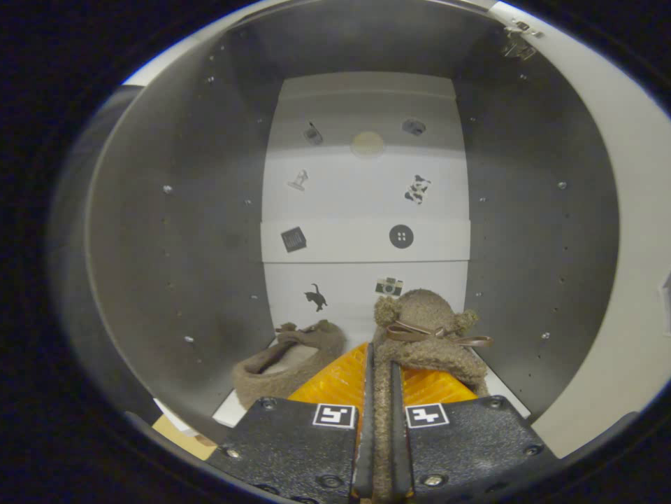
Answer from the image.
* **measured depth of the open shoe cabinet @ (532, 231):** 167 millimetres
* **measured depth of the surface at (495, 205):** 243 millimetres
* **measured depth of the surface at (392, 292):** 345 millimetres
* **measured depth of the surface at (354, 222):** 349 millimetres
